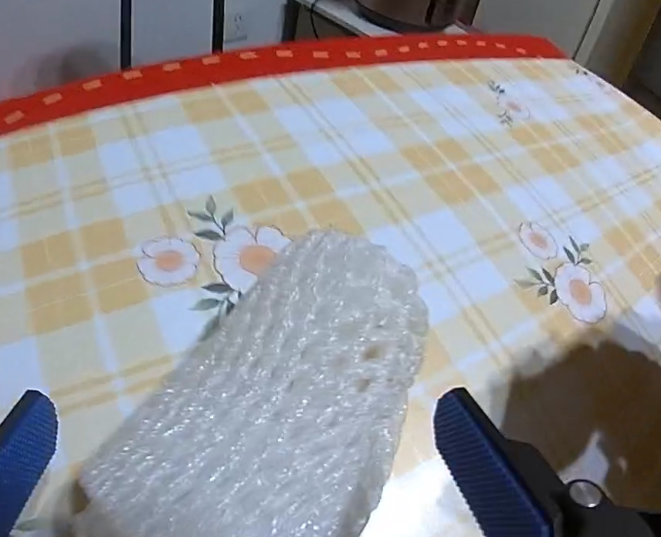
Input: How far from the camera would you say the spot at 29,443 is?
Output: about 8.2 centimetres
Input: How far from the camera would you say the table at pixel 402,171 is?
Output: about 25.6 centimetres
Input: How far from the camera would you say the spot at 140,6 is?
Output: about 92.6 centimetres
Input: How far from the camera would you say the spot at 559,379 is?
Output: about 19.6 centimetres
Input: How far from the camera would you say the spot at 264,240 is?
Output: about 20.5 centimetres
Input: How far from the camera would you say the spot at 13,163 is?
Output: about 20.2 centimetres
